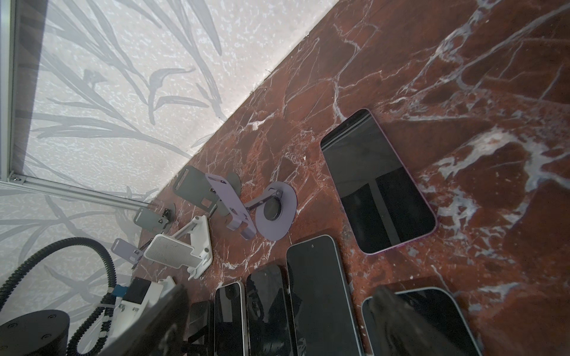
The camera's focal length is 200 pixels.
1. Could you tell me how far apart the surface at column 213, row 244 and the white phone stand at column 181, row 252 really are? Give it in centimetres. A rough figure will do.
About 6 cm apart.
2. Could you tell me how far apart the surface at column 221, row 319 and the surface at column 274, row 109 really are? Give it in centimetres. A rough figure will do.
About 35 cm apart.
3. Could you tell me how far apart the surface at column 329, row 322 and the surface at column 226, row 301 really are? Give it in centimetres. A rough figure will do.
About 18 cm apart.
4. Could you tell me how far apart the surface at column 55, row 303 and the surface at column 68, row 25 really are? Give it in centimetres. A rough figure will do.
About 72 cm apart.
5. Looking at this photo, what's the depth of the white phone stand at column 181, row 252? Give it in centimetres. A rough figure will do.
37 cm or so.
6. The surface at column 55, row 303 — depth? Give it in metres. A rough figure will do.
Depth: 0.61 m.
